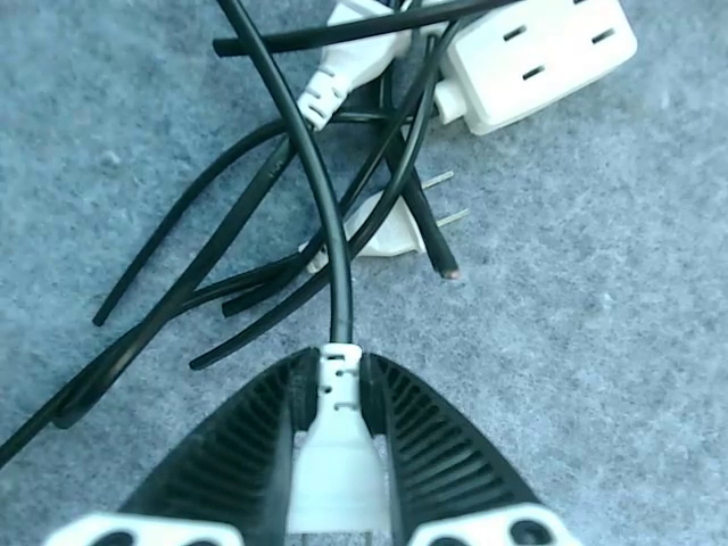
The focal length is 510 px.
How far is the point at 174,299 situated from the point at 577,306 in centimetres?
12.7

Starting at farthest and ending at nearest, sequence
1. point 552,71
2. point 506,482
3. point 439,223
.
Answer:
point 439,223 > point 552,71 > point 506,482

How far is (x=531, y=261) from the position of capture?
168 mm

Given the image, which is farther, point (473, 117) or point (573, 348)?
point (573, 348)

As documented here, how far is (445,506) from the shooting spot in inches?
3.18

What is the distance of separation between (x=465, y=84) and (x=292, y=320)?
0.088 metres

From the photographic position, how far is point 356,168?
0.162m

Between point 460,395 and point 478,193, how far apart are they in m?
0.066

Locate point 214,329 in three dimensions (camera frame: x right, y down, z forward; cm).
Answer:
(-5.2, 1.8, 16.4)

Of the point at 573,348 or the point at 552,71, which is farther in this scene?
the point at 573,348

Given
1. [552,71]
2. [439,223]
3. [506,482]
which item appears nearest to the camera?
[506,482]

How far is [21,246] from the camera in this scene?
158 millimetres

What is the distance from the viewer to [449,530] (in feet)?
0.239

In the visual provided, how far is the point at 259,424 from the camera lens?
10.0cm

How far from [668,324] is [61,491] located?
20.6 cm

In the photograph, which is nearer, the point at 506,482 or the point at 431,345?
the point at 506,482

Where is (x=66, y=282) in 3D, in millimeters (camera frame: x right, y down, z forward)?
(-96, 3, 159)

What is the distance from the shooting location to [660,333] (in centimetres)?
17.3

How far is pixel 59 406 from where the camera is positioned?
0.154 metres

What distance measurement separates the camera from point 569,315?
0.559 feet

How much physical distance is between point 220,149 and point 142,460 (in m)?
0.102

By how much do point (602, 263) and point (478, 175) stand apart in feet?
0.165

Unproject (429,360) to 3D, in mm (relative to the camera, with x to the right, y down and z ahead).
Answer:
(17, 29, 169)
